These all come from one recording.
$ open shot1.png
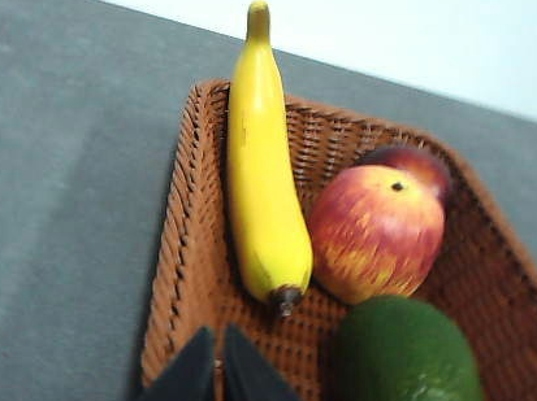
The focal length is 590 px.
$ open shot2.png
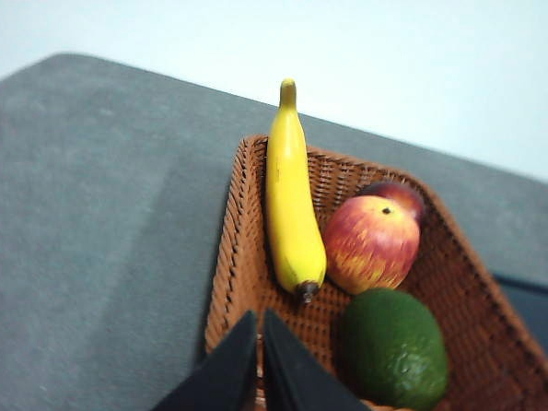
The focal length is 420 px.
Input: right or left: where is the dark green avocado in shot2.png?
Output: right
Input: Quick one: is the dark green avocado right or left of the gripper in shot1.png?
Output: right
